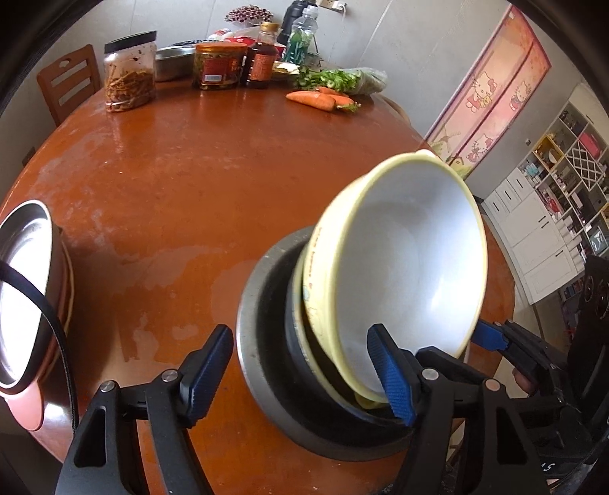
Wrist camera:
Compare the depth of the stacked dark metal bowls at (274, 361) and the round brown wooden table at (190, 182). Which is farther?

The round brown wooden table

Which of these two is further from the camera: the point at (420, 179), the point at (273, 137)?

The point at (273, 137)

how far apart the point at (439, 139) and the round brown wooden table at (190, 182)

75.4in

